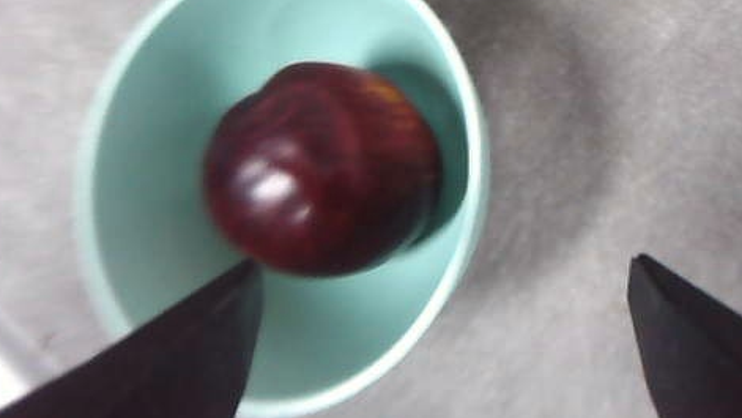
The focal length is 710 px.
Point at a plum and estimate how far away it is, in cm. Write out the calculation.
Position in the image: (323, 171)
Endpoints: (231, 241), (413, 104)
Span in pixels = sqrt((413 - 231)^2 + (241 - 104)^2) = 228 px
Physical span ≈ 6.0 cm
Distance from the camera = focal length * physical span / span in pixels = 710 * 6.0 / 228 = 18.7 cm
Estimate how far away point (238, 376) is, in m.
0.111
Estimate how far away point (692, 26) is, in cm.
20.7
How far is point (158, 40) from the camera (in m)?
0.196
